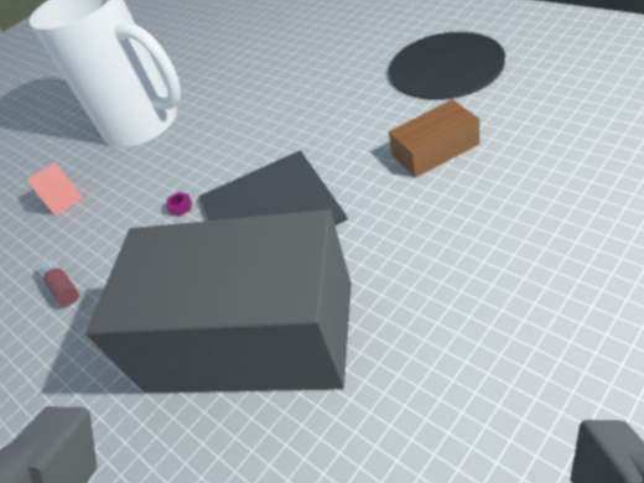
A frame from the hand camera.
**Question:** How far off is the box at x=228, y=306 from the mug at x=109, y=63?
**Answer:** About 26.8 centimeters

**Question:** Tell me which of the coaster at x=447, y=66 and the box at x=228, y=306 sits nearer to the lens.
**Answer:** The box

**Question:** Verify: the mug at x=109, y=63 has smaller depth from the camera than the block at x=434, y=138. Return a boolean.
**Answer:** False

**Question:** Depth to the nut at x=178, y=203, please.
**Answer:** About 40.8 centimeters

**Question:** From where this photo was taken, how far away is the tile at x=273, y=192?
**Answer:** About 38.7 centimeters

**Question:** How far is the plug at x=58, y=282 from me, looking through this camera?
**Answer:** About 35.9 centimeters

